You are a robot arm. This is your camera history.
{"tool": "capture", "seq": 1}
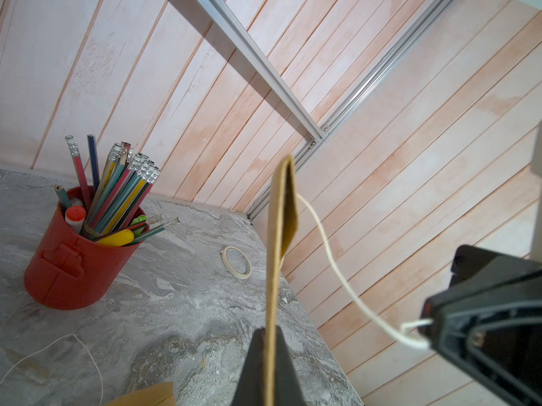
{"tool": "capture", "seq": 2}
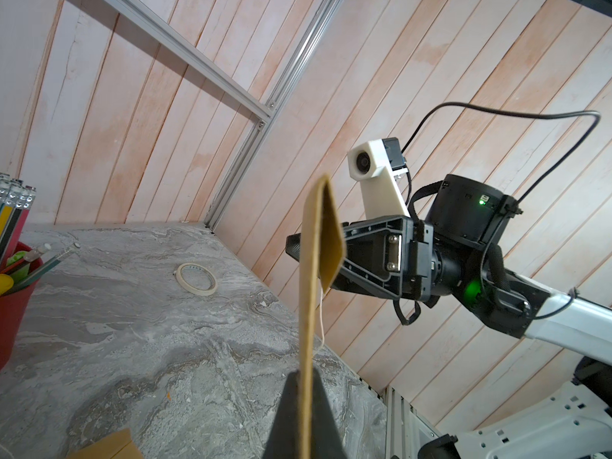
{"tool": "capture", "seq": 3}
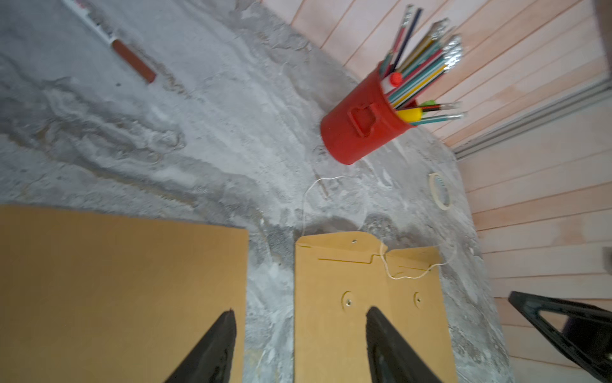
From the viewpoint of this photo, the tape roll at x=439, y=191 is 547 mm away.
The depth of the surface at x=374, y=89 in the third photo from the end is 737 mm.
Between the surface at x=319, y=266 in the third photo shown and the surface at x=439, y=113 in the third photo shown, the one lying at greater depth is the surface at x=439, y=113 in the third photo shown.
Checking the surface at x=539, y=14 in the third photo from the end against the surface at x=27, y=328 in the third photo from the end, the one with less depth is the surface at x=27, y=328 in the third photo from the end.
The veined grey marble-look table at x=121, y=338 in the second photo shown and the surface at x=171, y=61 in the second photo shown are 472 mm apart.
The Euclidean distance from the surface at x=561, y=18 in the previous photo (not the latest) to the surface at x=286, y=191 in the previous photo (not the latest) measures 723 mm.
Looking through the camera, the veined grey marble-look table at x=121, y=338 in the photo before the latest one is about 370 mm away.
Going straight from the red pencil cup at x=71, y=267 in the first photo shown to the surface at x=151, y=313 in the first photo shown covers 142 mm.
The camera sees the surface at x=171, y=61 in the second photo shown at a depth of 499 mm.
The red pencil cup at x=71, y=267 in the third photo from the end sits 240 mm from the camera.
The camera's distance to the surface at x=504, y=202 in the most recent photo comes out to 641 mm.
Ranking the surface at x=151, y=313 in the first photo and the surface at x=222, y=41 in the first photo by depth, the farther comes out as the surface at x=222, y=41 in the first photo.
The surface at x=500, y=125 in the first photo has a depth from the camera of 581 mm.
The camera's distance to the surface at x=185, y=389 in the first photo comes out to 304 mm.
